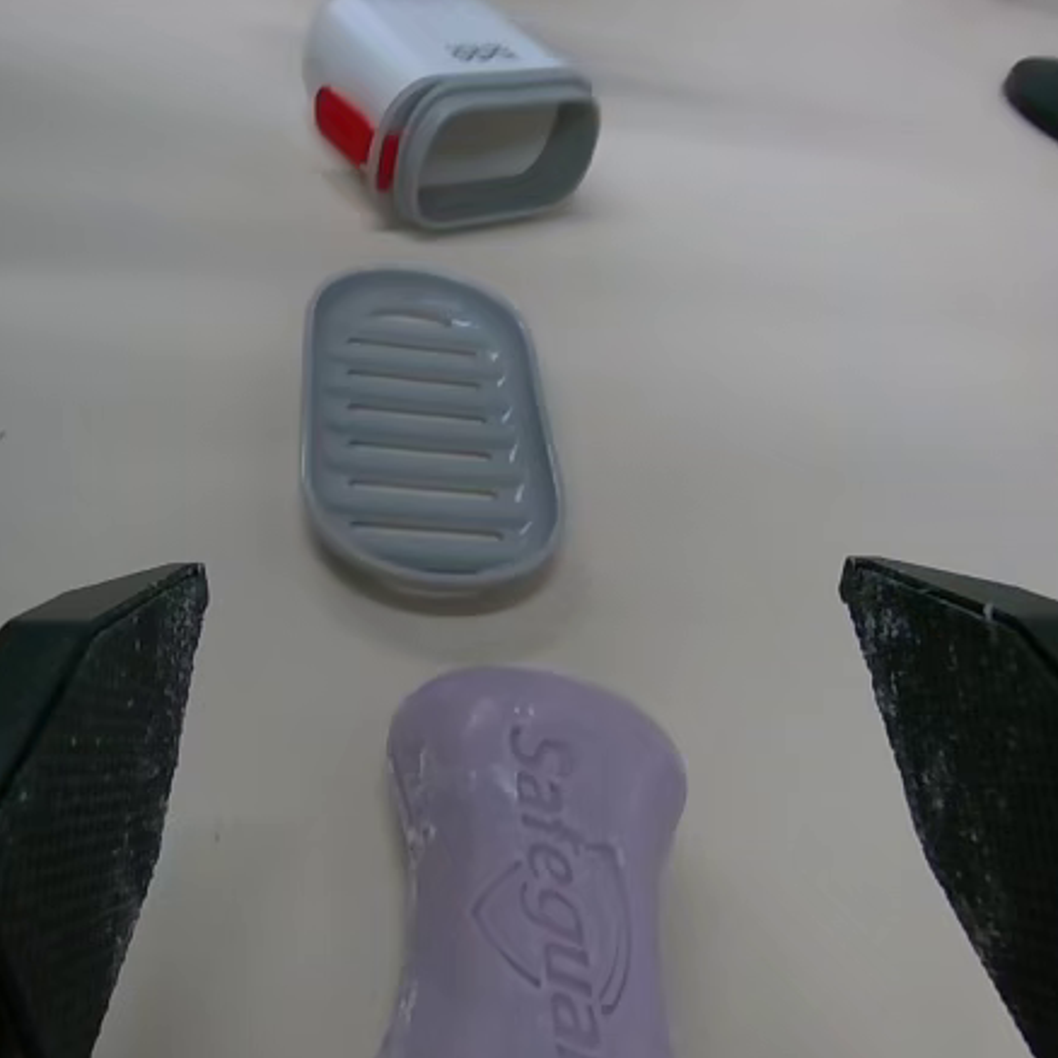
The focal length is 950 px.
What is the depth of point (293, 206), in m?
0.298
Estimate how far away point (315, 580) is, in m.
0.202
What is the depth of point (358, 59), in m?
0.280
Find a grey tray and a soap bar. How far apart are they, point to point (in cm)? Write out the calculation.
Grey tray: at (428, 455), depth ~ 22.3 cm
Soap bar: at (537, 786), depth ~ 14.7 cm
Difference across the image ~ 6.0 cm
Depth difference = 22.3 - 14.7 = 7.6 cm
Distance = sqrt(difference across the image**2 + depth difference**2) = sqrt(6.0**2 + 7.6**2) = 9.7 cm
